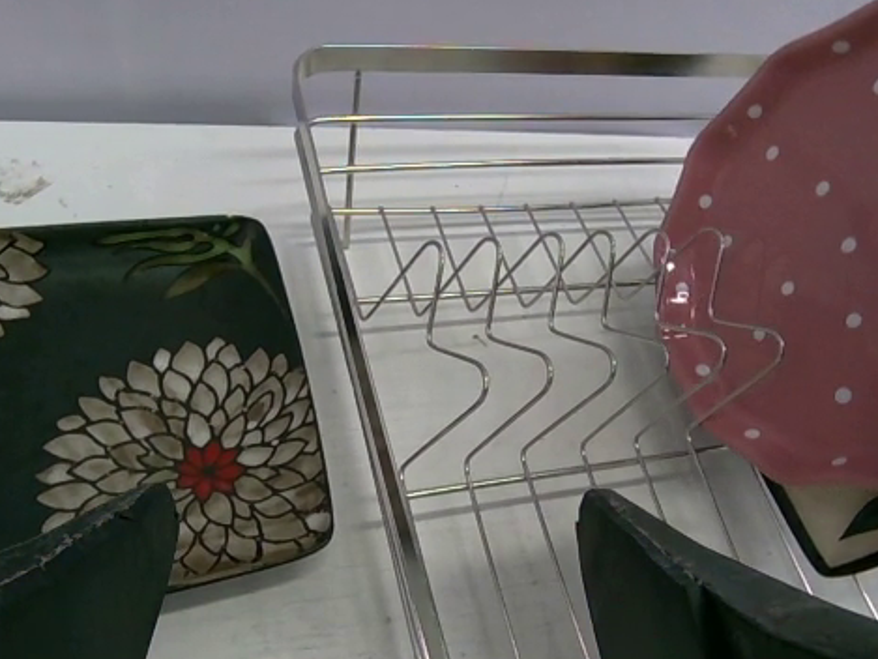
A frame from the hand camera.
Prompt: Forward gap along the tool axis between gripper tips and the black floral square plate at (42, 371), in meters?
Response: 0.151m from the fingertips.

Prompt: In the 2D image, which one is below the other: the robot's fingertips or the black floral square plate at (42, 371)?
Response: The robot's fingertips appear below the black floral square plate at (42, 371) in the 2D image.

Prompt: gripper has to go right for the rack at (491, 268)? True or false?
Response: True.

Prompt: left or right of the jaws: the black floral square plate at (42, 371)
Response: I'd say left.

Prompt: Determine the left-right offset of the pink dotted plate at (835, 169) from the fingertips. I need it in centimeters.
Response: Best guess: 19.3cm right.

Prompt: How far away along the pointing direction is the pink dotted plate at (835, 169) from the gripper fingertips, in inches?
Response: Still 8.0in.

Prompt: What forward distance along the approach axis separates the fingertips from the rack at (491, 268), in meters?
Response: Still 0.263m.

